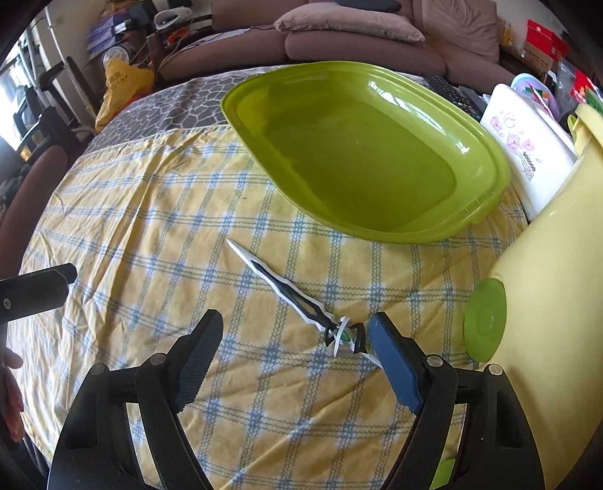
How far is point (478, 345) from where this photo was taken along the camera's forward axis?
103 millimetres

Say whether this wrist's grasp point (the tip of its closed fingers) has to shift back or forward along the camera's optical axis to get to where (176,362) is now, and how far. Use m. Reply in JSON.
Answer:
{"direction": "back", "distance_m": 0.061}

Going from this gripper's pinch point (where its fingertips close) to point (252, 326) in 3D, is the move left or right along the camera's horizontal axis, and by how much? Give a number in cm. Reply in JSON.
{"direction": "left", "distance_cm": 2.9}

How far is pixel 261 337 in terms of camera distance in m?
0.137

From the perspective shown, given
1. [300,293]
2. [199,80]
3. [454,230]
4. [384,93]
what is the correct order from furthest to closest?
[199,80]
[384,93]
[300,293]
[454,230]

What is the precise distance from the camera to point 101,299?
0.154m

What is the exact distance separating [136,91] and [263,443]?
1215 millimetres

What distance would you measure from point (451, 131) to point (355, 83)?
13.9cm

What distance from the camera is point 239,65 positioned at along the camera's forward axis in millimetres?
701

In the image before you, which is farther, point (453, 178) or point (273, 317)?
point (453, 178)

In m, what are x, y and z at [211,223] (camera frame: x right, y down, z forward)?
(-0.070, -0.022, 0.184)

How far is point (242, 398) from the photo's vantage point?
4.66 inches

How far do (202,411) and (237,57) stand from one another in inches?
41.25

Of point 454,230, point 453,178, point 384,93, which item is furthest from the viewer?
point 384,93

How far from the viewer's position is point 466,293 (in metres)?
0.134

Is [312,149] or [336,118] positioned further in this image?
[336,118]

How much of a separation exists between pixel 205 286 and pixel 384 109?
0.276 metres

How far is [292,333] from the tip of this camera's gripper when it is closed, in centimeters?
1.7

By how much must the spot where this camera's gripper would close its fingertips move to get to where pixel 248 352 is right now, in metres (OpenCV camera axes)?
(-0.031, 0.027, 0.004)

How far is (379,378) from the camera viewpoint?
0.118m

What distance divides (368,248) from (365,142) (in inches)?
4.85

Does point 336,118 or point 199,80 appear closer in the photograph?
point 336,118

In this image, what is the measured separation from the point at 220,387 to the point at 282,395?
4.0cm

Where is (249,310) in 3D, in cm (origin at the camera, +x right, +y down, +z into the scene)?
(-3.1, 3.9, 14.7)

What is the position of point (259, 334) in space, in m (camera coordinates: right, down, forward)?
(-0.023, 0.053, 0.138)

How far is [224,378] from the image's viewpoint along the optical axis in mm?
125
